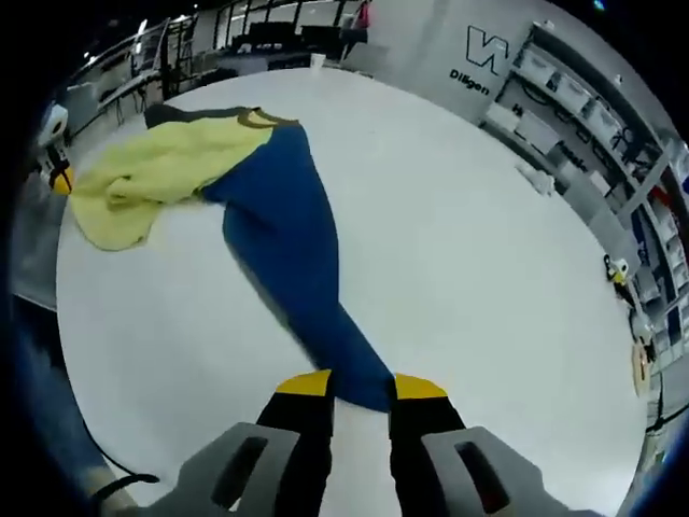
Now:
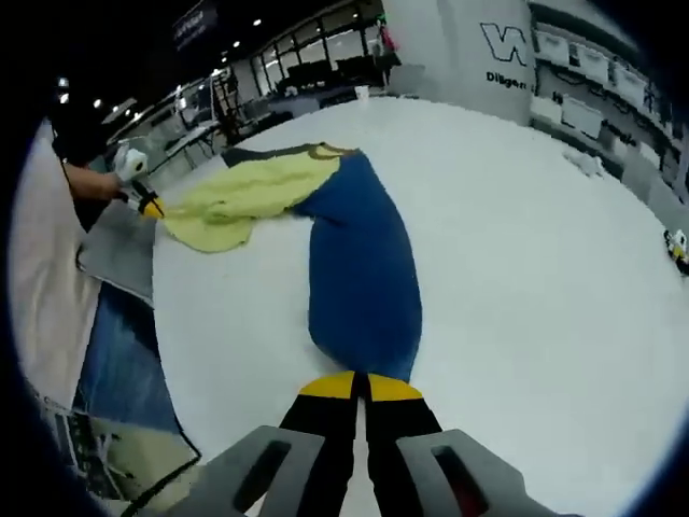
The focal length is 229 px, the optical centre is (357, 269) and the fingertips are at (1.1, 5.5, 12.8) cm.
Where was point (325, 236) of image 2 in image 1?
[238, 232]
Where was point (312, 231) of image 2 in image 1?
[223, 224]
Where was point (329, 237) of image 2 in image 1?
[243, 234]
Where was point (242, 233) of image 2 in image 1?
[143, 224]
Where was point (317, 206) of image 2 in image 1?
[231, 189]
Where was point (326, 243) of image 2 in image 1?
[240, 243]
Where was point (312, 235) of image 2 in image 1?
[223, 230]
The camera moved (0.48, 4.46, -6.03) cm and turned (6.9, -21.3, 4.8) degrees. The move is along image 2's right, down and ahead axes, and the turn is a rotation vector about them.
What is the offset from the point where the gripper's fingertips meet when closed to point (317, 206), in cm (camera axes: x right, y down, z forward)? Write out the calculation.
Match in image 1: (231, 189)
Lens distortion: too large to triangulate
Estimated depth ~ 31.0 cm
Right of the camera ~ -5.6 cm
Down from the camera ~ -9.0 cm
From the fingertips = (right, down, depth) - fingertips = (-5.6, -9.0, 31.0) - (1.1, 5.5, 12.8) = (-6.7, -14.5, 18.2) cm
Between the fingers? no
